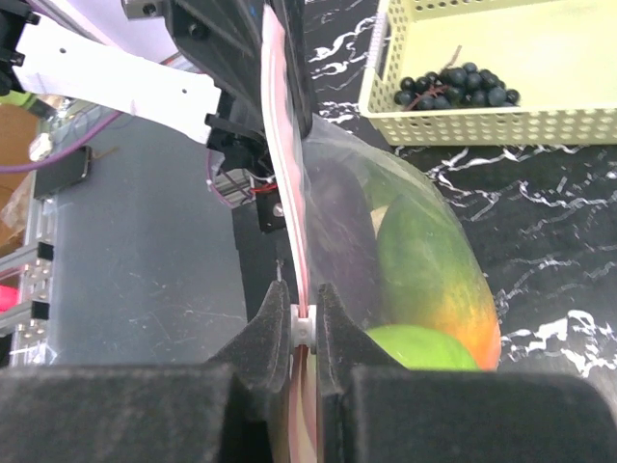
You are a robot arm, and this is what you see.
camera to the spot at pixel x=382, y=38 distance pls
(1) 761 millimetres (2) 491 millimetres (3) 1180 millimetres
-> 2
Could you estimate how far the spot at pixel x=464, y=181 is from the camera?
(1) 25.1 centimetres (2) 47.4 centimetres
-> 2
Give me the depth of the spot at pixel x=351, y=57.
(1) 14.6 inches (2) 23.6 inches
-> 2
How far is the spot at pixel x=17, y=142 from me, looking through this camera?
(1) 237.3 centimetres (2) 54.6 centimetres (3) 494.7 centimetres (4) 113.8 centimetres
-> 4
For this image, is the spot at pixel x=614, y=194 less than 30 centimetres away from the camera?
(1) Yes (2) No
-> 2
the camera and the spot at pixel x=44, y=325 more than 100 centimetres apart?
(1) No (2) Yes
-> 1
